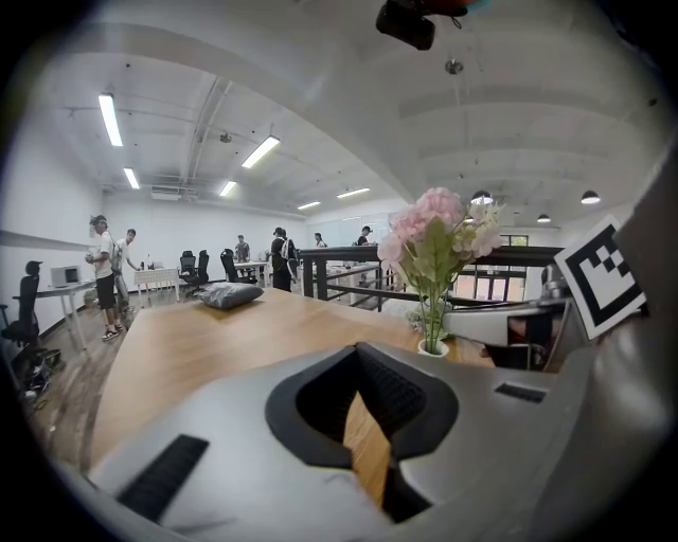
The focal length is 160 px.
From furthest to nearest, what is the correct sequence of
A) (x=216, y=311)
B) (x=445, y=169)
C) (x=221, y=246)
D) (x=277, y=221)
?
(x=277, y=221), (x=221, y=246), (x=445, y=169), (x=216, y=311)

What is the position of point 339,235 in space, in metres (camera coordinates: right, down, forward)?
(-0.187, -1.049, 5.080)

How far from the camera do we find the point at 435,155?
303.7cm

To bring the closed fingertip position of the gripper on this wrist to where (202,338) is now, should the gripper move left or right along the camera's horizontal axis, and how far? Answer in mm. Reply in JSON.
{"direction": "left", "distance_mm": 420}

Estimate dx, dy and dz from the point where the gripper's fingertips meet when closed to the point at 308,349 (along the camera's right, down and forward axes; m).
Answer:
(-0.100, 0.154, 0.260)

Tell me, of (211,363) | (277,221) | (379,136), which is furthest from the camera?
(277,221)

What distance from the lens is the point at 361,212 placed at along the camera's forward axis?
4950 mm

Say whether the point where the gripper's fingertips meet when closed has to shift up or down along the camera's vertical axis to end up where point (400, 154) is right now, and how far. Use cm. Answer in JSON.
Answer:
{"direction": "up", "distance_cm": 192.7}

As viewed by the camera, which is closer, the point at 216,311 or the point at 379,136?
the point at 216,311

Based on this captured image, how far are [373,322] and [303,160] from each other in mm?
4283

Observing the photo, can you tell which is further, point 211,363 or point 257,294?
point 257,294

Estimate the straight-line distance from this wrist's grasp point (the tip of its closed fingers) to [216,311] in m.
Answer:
0.703

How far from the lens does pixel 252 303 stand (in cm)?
69.5

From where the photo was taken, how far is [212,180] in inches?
143.63

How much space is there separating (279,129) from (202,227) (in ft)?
12.354

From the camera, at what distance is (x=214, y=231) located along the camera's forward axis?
4.159 metres

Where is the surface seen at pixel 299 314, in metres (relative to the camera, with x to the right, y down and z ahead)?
(-0.180, 0.185, 0.597)

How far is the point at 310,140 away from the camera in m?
2.765

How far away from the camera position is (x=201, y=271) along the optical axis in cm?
320.0

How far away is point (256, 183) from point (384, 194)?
4.132 m

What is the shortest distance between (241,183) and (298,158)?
2.348 m

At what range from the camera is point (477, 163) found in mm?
2936

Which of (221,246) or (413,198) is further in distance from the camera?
(221,246)

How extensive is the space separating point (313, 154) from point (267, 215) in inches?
118.82

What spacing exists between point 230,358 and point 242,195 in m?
5.874

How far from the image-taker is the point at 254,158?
2.211 metres

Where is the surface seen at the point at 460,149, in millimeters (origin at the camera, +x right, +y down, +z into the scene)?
(2603, -2685, 2639)
